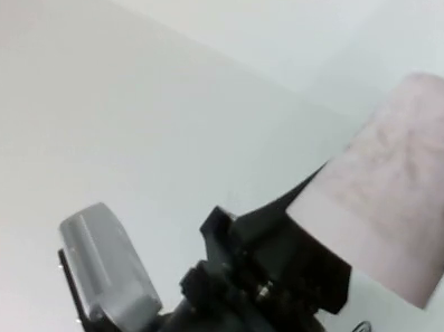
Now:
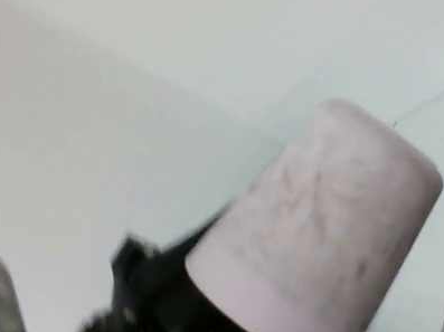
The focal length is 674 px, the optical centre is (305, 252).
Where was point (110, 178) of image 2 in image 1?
[158, 144]
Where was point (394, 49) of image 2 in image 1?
[442, 8]
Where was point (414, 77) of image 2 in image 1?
out of view
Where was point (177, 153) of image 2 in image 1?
[223, 120]
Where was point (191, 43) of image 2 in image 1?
[238, 7]
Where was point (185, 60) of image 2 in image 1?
[231, 26]
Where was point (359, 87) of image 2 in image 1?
[406, 49]
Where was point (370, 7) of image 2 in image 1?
out of view
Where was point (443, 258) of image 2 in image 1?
out of view
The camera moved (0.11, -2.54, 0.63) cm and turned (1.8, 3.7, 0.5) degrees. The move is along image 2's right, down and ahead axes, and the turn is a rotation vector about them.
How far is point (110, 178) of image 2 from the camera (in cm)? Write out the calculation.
Same point in image 1: (158, 144)
Lens distortion: small
Without the rotation = (158, 144) rotated by (-1.8, -3.7, -0.5) degrees = (112, 166)
Shift in y = 166 - 178 = -12 px
Pixels from centre = 166 - 252 = -86 px
Depth = (focal length · move down - pixels from centre · move ahead) / shift = (674 · (-2.54) - (-86) · 0.63) / (-12) = (-1711.96 - (-54.18)) / (-12) = -1657.78 / (-12) = 138.1 cm
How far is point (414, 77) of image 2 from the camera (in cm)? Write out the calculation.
Same point in image 1: out of view, so can't triangulate
Depth by eye ≈ 108.1 cm
